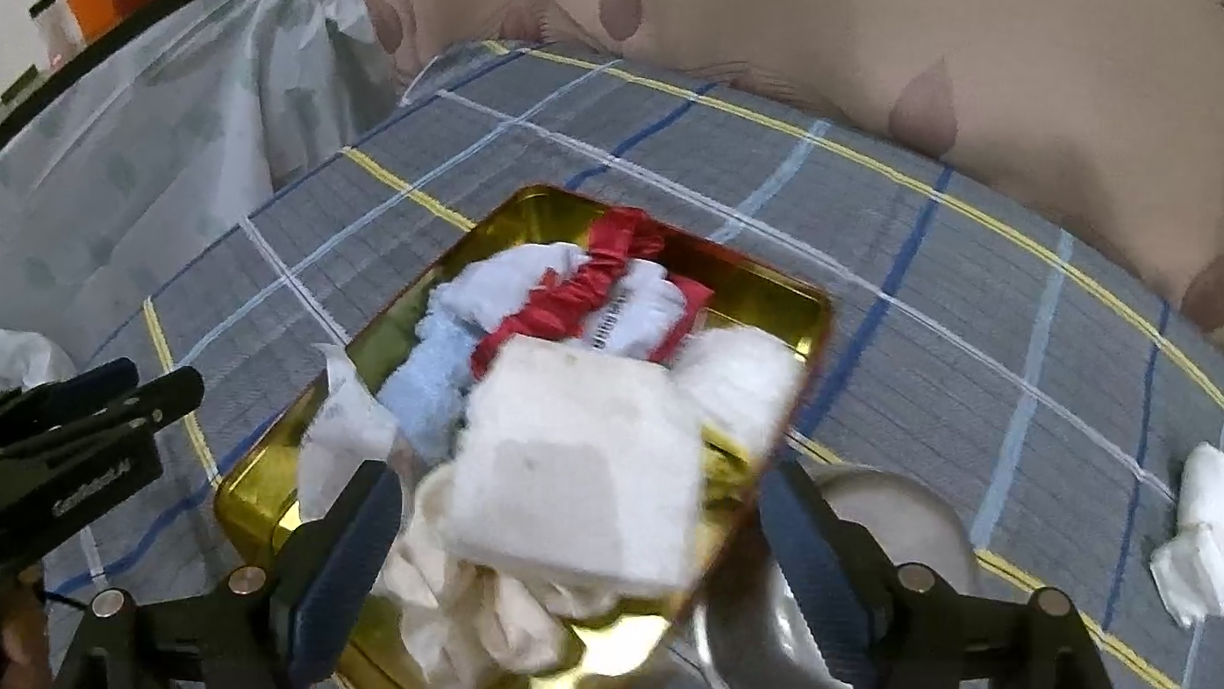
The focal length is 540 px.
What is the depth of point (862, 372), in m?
0.25
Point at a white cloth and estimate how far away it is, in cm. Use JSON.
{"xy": [741, 375], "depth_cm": 20.1}
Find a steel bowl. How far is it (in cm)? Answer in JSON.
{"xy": [761, 660], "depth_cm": 15.2}
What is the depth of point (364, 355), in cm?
23.5
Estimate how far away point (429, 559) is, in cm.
15.0
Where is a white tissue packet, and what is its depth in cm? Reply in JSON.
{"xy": [576, 449], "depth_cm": 15.1}
